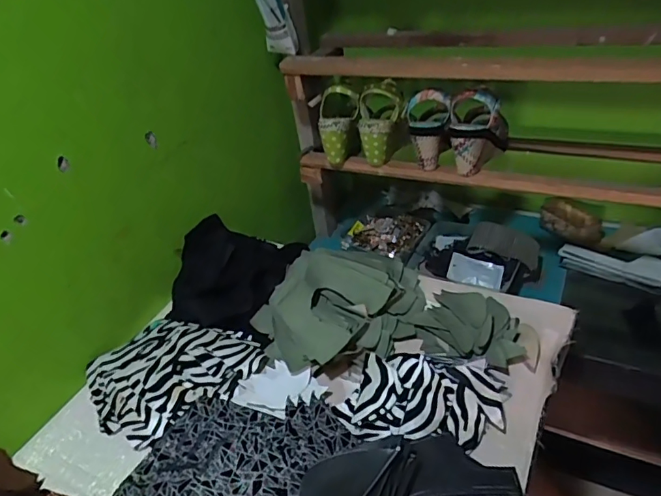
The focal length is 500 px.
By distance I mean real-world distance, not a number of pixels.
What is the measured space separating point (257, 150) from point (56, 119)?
18.14 inches

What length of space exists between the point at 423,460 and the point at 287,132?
761 mm

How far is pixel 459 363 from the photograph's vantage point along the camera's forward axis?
25.79 inches

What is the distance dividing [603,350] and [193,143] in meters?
0.829

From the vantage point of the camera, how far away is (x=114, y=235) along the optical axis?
757 millimetres

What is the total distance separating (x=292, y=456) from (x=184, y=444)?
0.478 ft

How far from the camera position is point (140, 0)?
753 millimetres

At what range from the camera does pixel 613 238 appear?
109.5 centimetres

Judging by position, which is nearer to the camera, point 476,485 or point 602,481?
point 476,485

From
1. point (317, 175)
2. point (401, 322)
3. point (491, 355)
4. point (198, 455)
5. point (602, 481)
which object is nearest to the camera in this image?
point (198, 455)

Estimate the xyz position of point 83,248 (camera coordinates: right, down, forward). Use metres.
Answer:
(-0.353, 0.000, 0.711)

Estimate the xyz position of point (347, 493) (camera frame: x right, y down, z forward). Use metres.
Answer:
(0.018, 0.256, 0.519)

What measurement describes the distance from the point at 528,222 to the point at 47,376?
103.8cm

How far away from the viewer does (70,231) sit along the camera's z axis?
2.263 feet

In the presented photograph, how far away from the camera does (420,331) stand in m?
0.748

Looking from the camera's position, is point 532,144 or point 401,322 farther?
point 532,144

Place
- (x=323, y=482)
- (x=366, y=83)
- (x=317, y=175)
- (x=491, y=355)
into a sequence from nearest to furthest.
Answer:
(x=323, y=482), (x=491, y=355), (x=366, y=83), (x=317, y=175)

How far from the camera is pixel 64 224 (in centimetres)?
67.8

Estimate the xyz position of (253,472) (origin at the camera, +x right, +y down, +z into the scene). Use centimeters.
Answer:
(-9.0, 26.3, 58.2)

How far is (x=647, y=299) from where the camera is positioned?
92.3 cm

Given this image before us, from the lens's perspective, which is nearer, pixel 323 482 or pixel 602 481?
pixel 323 482

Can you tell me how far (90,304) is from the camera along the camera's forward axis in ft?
2.412

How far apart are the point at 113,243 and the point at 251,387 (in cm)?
30.5
